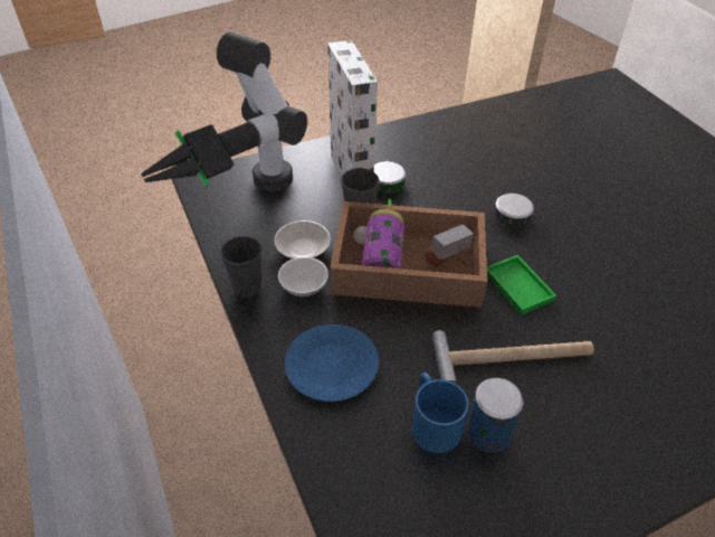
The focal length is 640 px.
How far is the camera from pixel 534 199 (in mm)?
1489

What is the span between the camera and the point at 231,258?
1256 mm

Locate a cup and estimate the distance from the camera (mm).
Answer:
(247, 272), 1210 mm

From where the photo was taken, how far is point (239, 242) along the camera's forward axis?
124.5 centimetres

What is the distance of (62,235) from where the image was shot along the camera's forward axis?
140.7 centimetres

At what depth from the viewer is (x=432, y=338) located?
1.18 meters

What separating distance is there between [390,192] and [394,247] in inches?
10.71

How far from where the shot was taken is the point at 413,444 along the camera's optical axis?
1.05 m

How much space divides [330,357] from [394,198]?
0.48 meters

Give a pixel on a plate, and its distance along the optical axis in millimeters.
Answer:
[331,363], 1154 millimeters

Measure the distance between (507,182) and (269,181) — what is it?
568 millimetres

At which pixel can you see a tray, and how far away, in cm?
(520,284), 129.4 cm

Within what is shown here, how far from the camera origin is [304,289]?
1.28 m

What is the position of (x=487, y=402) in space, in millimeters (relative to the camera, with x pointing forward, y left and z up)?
(975, -201, -205)

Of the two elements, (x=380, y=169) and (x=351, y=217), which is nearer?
(x=351, y=217)

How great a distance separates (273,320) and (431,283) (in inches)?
12.29

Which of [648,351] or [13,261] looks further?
[648,351]

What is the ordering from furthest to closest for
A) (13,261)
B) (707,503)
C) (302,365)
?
1. (707,503)
2. (302,365)
3. (13,261)

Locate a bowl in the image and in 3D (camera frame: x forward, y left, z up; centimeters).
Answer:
(302, 239), at (138.0, 11.9, 6.1)

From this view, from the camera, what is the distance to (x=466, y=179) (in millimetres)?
1540

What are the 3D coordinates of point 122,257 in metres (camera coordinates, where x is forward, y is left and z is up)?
(2.556, 0.926, 0.042)
